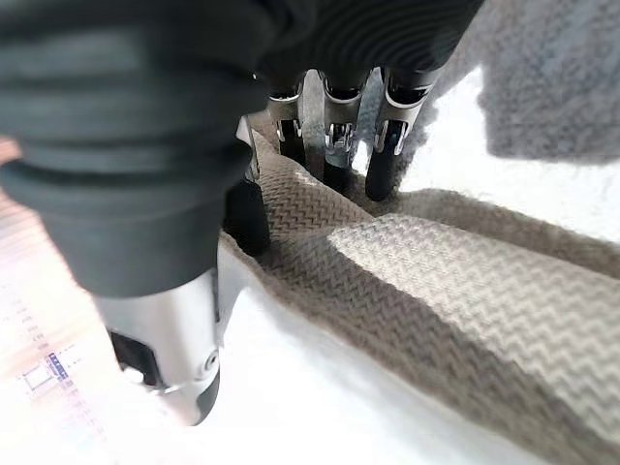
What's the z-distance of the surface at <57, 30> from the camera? approx. 39 millimetres
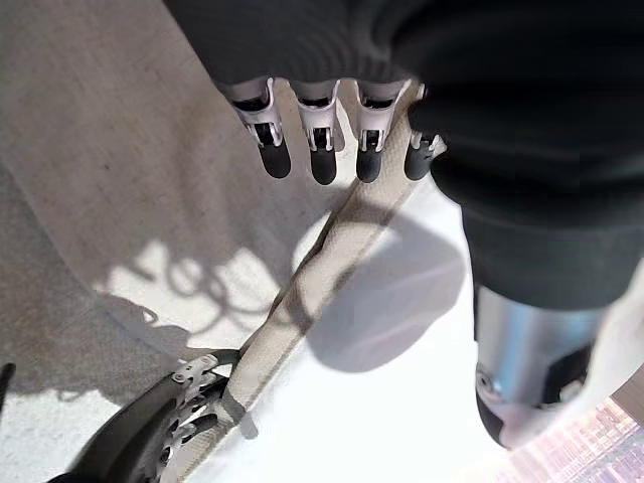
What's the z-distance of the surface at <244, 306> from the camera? approx. 282 millimetres
